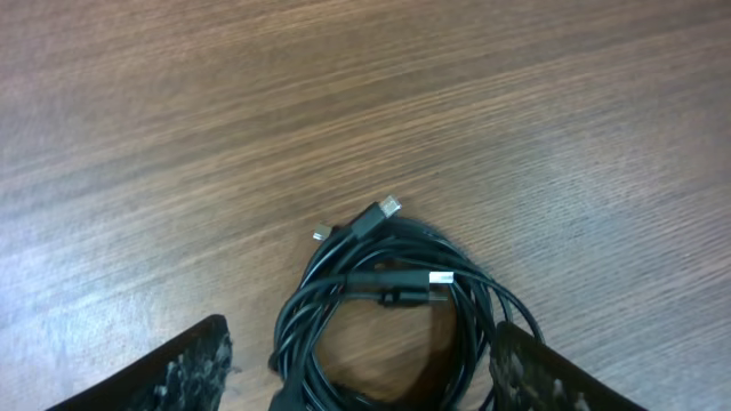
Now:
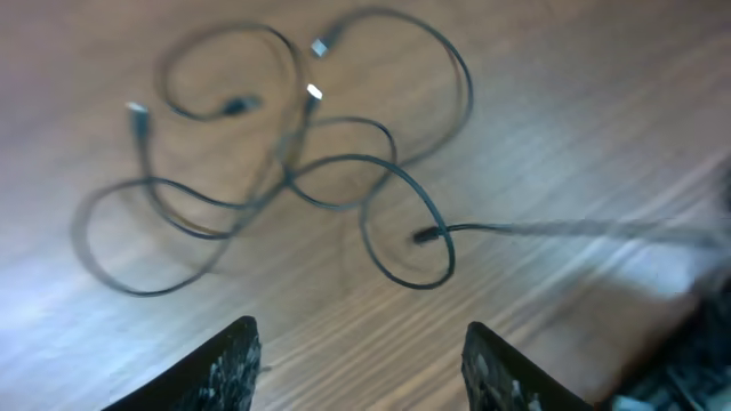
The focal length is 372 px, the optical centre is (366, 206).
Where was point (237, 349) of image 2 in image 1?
on the gripper
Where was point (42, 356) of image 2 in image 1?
out of view
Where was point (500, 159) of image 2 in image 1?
out of view
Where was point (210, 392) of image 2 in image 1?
on the gripper
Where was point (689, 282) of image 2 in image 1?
out of view
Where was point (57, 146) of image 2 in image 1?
out of view
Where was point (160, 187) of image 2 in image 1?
out of view
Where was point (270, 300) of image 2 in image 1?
out of view
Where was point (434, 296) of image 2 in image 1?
out of view
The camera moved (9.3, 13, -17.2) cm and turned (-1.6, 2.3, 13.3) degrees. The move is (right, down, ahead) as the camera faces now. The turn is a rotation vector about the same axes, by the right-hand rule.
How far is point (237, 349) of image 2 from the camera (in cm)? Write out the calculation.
Same point in image 1: it moves with the camera, so can't triangulate
Depth by eye ≈ 7.8 cm
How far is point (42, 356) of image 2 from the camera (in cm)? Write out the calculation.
Same point in image 1: out of view, so can't triangulate
Depth by eye ≈ 29.4 cm
